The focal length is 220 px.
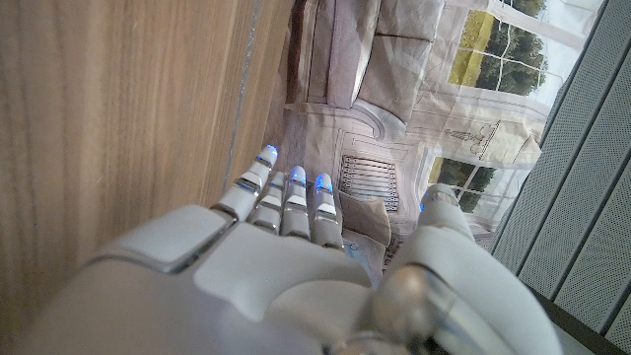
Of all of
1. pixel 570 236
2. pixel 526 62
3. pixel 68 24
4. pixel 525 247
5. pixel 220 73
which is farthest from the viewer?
pixel 525 247

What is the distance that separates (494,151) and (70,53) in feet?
2.642

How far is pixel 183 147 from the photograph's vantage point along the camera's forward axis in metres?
0.245

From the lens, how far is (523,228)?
4.289 ft

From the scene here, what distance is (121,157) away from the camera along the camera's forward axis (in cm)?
16.7

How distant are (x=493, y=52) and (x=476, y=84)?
7.4cm

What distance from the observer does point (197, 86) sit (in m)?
0.242

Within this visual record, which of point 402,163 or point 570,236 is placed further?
point 570,236

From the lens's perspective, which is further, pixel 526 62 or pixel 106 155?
pixel 526 62

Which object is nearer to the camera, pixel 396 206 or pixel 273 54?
pixel 273 54

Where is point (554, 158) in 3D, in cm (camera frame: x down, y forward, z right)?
(-14.1, 123.7, 131.9)

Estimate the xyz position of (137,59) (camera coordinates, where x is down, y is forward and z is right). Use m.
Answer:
(-0.083, 0.159, -0.130)

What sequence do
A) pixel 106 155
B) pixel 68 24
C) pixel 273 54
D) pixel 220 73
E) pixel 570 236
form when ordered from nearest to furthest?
pixel 68 24 < pixel 106 155 < pixel 220 73 < pixel 273 54 < pixel 570 236

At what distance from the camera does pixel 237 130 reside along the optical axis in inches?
15.81

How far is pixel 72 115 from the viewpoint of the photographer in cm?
12.6

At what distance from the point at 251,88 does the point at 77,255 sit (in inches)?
13.74

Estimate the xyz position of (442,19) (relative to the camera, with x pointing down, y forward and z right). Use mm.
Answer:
(-369, 531, 296)

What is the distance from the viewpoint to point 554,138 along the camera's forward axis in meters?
1.245

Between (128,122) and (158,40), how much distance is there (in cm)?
6.4

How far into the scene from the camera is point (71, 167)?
133 mm

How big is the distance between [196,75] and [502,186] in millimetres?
826

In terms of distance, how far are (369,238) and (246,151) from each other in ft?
1.506

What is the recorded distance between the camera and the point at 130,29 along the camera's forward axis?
5.81 inches
